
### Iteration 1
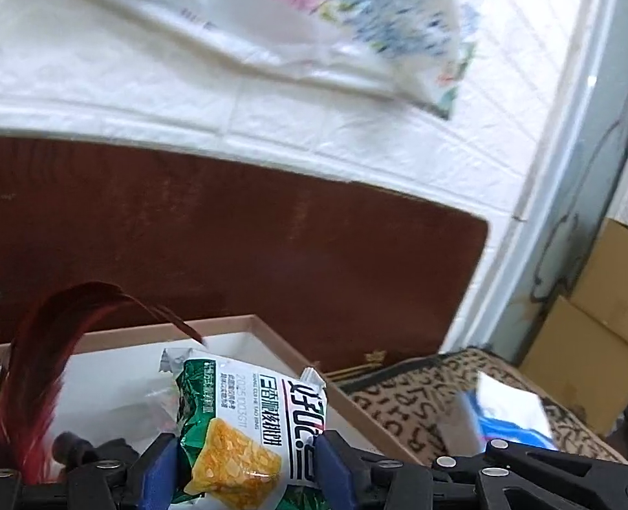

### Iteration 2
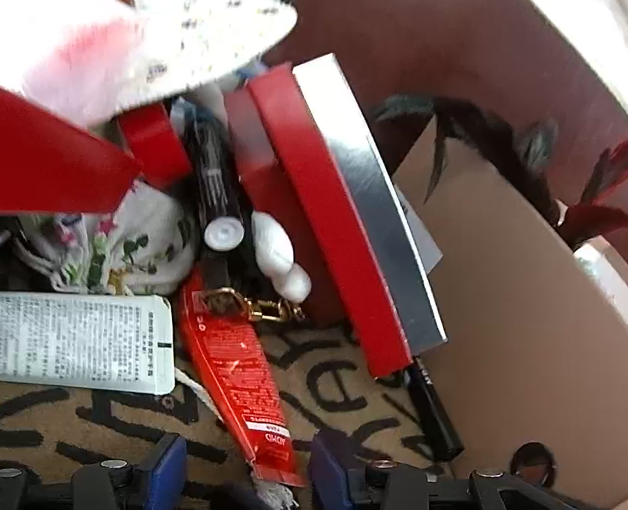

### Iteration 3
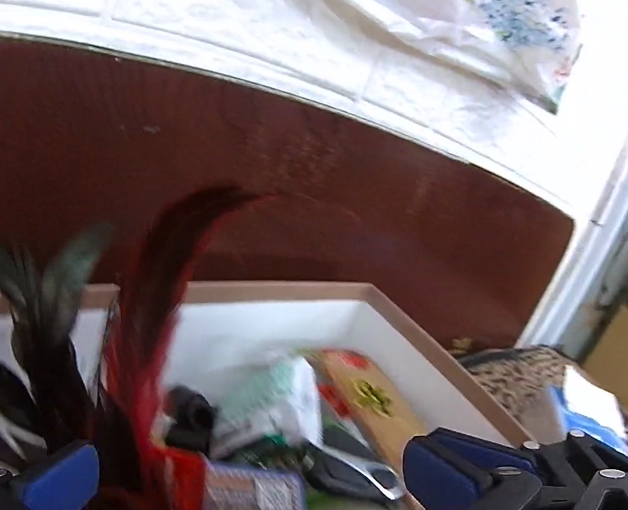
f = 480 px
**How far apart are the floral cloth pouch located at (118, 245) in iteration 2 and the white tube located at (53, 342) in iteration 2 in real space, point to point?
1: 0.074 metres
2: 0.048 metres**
2

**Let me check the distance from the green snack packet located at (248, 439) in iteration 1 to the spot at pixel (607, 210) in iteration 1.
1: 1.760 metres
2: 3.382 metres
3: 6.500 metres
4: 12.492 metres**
1

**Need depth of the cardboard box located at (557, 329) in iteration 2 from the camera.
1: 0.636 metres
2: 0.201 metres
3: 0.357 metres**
2

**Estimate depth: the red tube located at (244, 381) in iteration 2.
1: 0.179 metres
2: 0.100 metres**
1

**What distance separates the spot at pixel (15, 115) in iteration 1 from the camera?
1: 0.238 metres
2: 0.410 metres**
1

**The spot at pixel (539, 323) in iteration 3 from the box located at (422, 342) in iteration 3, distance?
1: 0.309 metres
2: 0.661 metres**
2

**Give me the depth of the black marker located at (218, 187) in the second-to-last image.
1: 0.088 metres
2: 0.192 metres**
2

